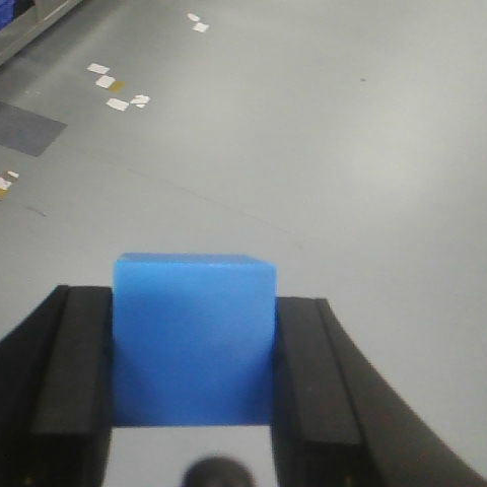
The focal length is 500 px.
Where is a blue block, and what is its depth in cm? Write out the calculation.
Location: (195, 315)
Opposite edges: (114, 339), (273, 341)
Size in pixels = sqrt((273 - 114)^2 + (341 - 339)^2) = 159 px
Physical size ≈ 3.7 cm
Distance from the camera = focal length * physical size / size in pixels = 500 * 3.7 / 159 = 11.6 cm
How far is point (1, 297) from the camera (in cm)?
113.9
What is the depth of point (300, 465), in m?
0.084
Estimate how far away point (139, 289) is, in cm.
11.5
